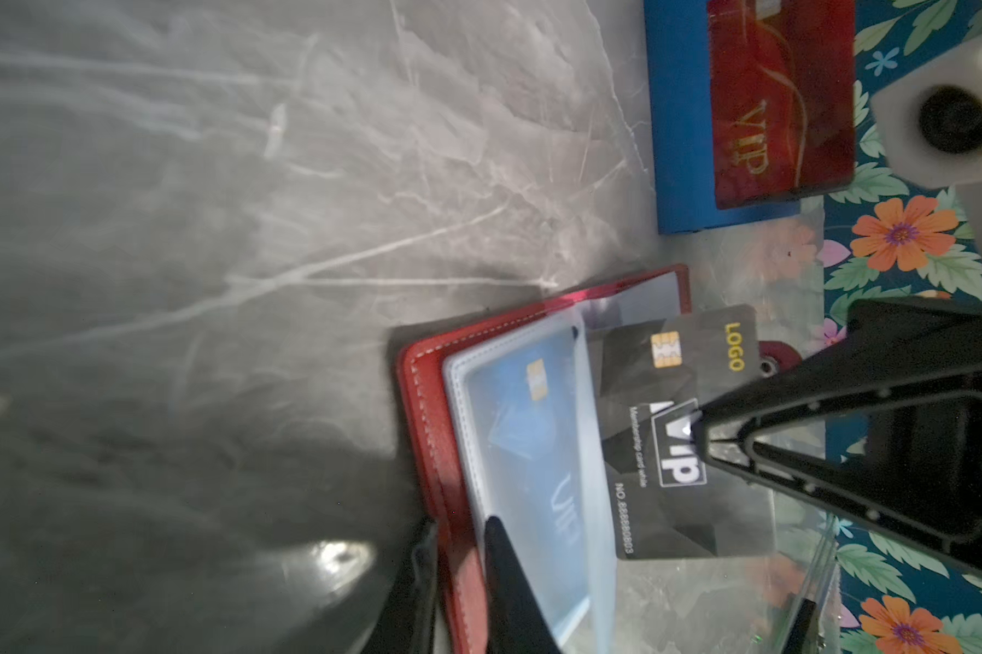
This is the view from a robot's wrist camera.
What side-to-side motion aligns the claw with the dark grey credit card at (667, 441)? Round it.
Right: 3 in
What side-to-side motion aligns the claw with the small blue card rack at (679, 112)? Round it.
Right: 4 in
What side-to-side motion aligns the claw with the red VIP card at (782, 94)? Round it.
Right: 5 in
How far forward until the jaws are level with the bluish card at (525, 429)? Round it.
1 in
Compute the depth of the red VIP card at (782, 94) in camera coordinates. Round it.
6 in
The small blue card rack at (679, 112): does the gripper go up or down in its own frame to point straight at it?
Up
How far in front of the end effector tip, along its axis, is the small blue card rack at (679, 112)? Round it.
5 in
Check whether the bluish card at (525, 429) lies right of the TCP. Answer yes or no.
Yes
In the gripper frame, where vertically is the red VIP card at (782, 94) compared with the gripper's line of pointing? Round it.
Up: 4 in
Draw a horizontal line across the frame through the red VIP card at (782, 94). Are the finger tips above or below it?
Below
